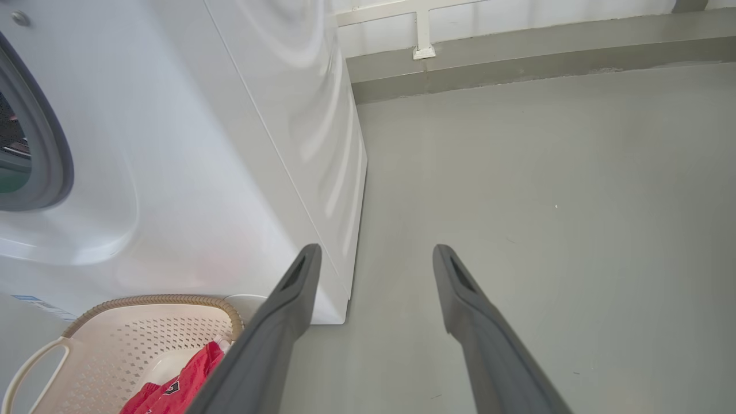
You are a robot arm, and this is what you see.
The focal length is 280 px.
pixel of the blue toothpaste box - not in view
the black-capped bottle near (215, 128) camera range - no black-capped bottle in view
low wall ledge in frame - Y
